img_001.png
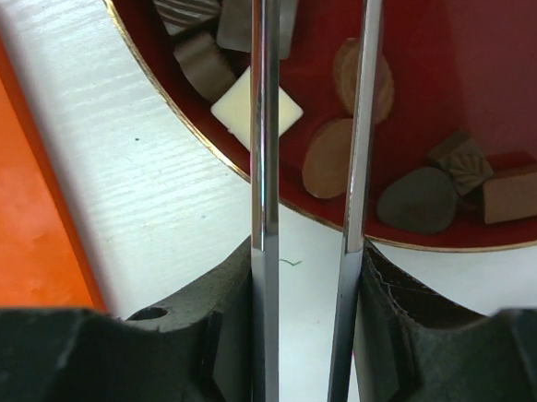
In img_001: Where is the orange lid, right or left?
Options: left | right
left
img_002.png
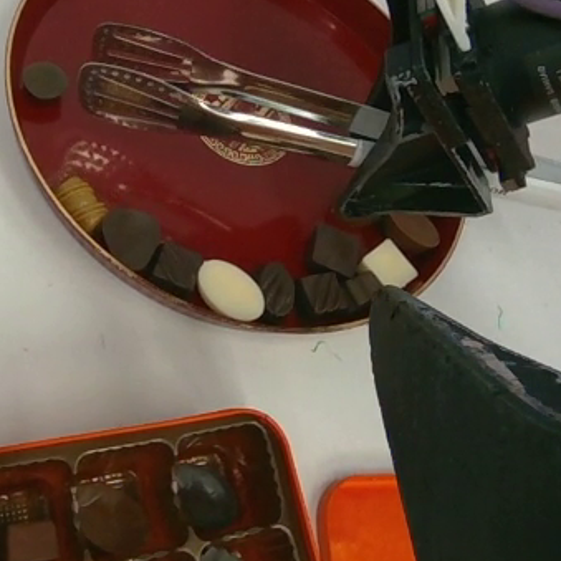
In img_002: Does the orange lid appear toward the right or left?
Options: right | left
right
